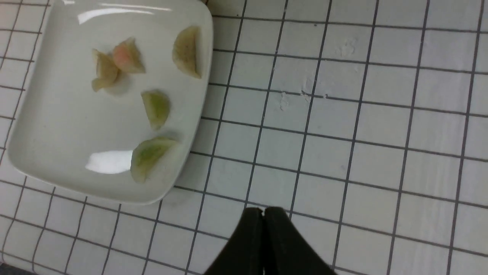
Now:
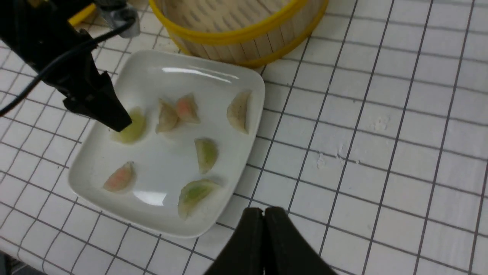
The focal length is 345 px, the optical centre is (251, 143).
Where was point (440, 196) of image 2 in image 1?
[420, 121]
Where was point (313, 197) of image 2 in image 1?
[280, 143]
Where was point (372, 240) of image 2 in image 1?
[347, 182]
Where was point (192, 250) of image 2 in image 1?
[156, 220]
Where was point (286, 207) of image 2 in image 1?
[251, 158]
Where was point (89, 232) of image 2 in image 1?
[44, 213]
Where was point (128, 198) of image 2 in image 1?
[78, 169]
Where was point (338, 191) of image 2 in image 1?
[306, 133]
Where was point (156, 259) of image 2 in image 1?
[119, 234]
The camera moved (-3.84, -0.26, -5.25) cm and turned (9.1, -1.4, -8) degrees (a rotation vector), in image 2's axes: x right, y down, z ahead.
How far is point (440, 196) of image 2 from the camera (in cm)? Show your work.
In image 1: (420, 121)
Lens distortion: small
With the camera's turn undone = (420, 121) rotated by (-9.1, 1.4, 8) degrees = (430, 201)
Disparity in x = 430 - 440 = -10 px
Pixels from centre = 430 - 251 = 179 px
Depth = (focal length * move right - pixels from centre * move ahead) / disparity = (345 * (-3.84) - 179 * (-5.25)) / (-10) = (-1324.8 - (-939.75)) / (-10) = -385.05 / (-10) = 38.5 cm
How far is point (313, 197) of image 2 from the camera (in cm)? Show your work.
In image 1: (280, 143)
Lens distortion: small
With the camera's turn undone = (280, 143) rotated by (-9.1, 1.4, 8) degrees = (285, 203)
Disparity in x = 285 - 313 = -28 px
Pixels from centre = 285 - 251 = 34 px
Depth = (focal length * move right - pixels from centre * move ahead) / disparity = (345 * (-3.84) - 34 * (-5.25)) / (-28) = (-1324.8 - (-178.5)) / (-28) = -1146.3 / (-28) = 40.9 cm
